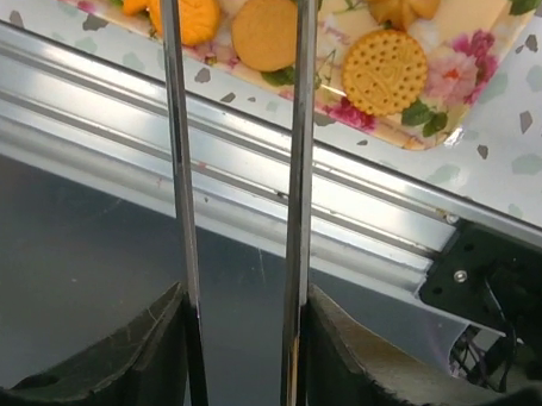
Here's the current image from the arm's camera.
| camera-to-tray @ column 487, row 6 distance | 25 centimetres |
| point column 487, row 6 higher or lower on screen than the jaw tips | higher |
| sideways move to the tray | right by 13 centimetres |
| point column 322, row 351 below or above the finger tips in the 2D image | below |
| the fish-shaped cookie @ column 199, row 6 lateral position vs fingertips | left by 3 centimetres |
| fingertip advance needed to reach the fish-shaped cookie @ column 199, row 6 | 18 centimetres |
